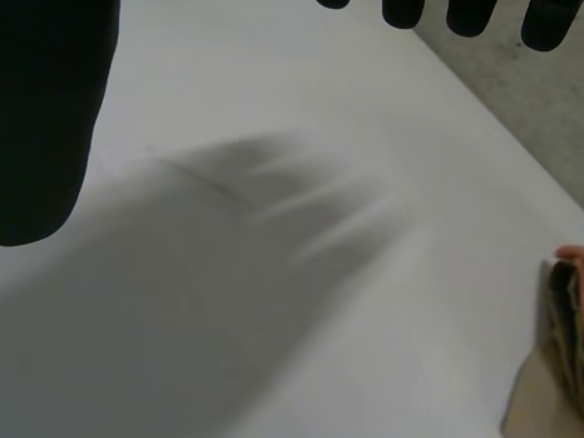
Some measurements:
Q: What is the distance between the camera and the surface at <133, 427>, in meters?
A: 0.131
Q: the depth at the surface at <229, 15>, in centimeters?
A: 31.8
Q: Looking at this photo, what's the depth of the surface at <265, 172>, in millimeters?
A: 235
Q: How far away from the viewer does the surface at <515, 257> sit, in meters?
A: 0.350
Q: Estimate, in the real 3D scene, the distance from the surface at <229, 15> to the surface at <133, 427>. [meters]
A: 0.264
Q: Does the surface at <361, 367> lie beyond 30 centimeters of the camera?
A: no
